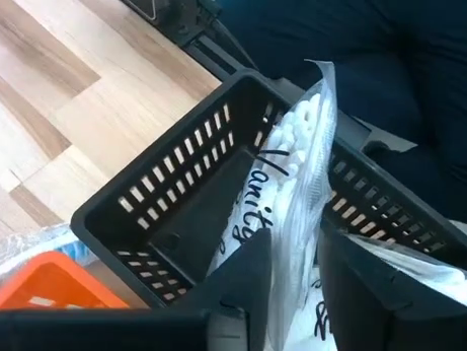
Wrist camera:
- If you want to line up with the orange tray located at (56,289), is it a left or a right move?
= left
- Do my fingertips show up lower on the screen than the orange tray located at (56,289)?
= no
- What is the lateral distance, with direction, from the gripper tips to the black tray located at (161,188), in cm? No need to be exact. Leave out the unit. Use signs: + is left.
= 6
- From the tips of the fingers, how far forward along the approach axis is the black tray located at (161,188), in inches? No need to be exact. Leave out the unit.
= 2
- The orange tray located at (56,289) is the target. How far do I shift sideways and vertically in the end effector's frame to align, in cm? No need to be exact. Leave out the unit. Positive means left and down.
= [10, 3]
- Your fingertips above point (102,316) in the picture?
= yes
